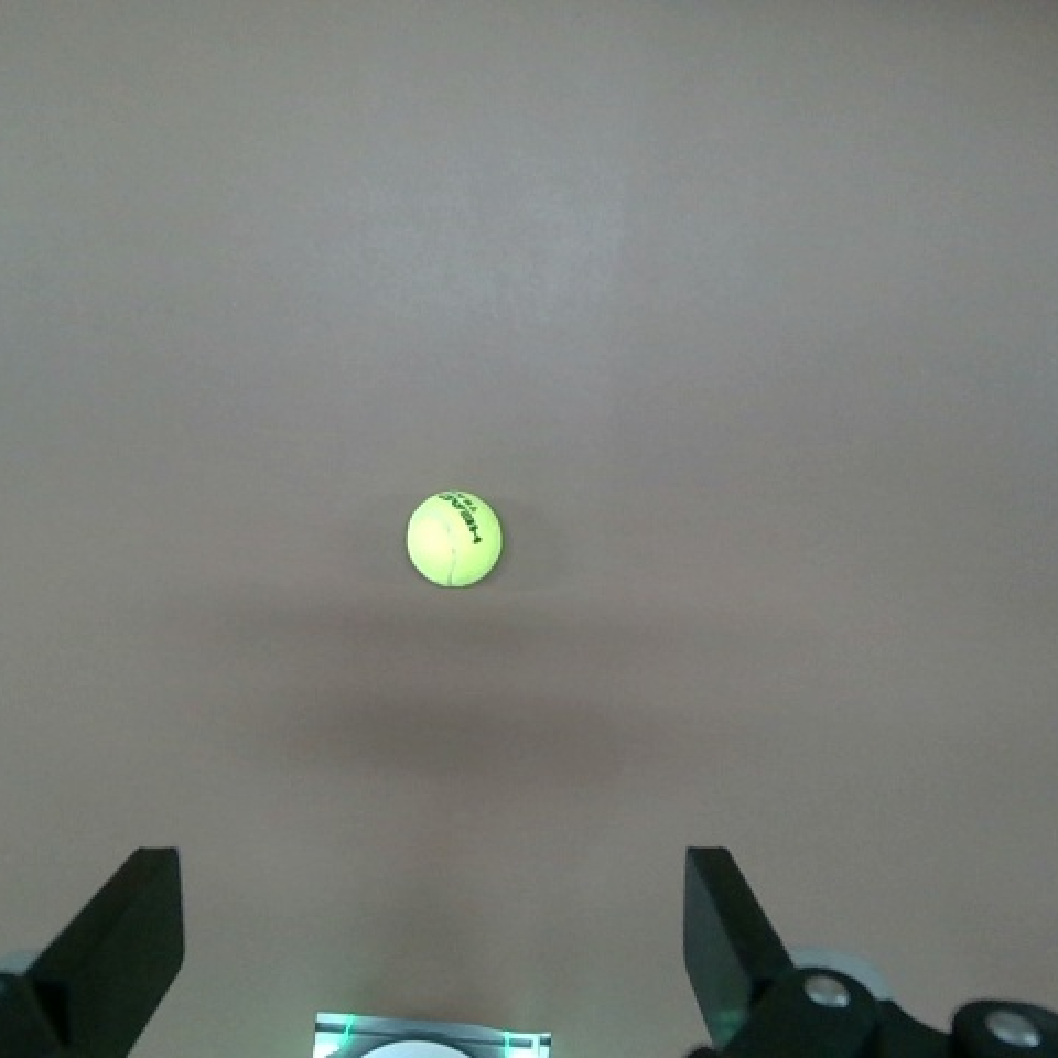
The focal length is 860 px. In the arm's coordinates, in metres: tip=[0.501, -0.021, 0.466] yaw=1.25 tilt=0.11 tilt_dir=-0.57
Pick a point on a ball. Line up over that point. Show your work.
Ball: pixel (455, 530)
Going straight down, the gripper lands at: (493, 497)
Gap right in the picture ≈ -0.025 m
Gap up in the picture ≈ -0.014 m
Picture right, in the arm's axes = (cos(yaw), sin(yaw)) = (cos(1.25), sin(1.25)) = (0.315, 0.949)
Picture up, in the arm's axes = (-sin(yaw), cos(yaw)) = (-0.949, 0.315)
Move = gap right × picture right + gap up × picture up = -0.025 × (0.315, 0.949) + (-0.014) × (-0.949, 0.315) = (0.005, -0.028) m
Target = tip + move = (0.501, -0.021) + (0.005, -0.028) = (0.506, -0.049) m
Distance to move = √(0.005² + (-0.028)²) = 0.028 m
Already lined up (within 0.02 m)? 0.028 ≥ 0.02, so no
